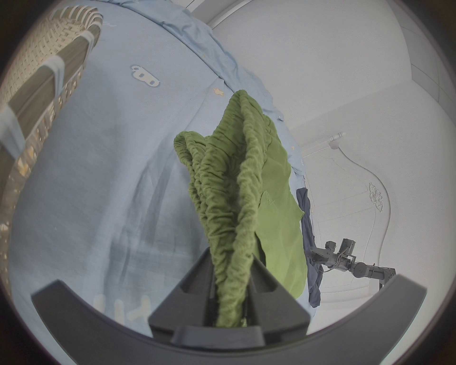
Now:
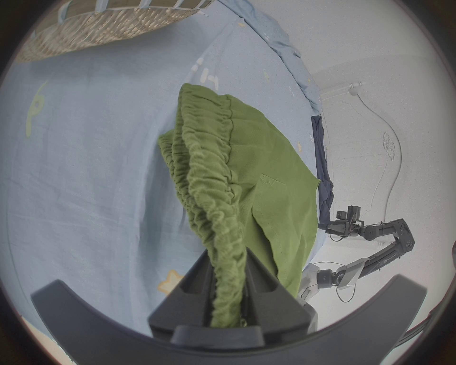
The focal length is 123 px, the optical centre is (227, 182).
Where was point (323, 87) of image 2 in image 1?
[303, 142]
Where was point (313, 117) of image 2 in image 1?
[298, 190]
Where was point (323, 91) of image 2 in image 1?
[304, 147]
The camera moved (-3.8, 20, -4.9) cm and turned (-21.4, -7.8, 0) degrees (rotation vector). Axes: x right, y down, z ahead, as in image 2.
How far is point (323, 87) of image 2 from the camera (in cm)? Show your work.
Same point in image 1: (303, 142)
Lens distortion: too large to triangulate
Depth ≈ 95.5 cm
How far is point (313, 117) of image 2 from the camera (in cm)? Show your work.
Same point in image 1: (298, 190)
Lens distortion: too large to triangulate
Depth ≈ 55.6 cm
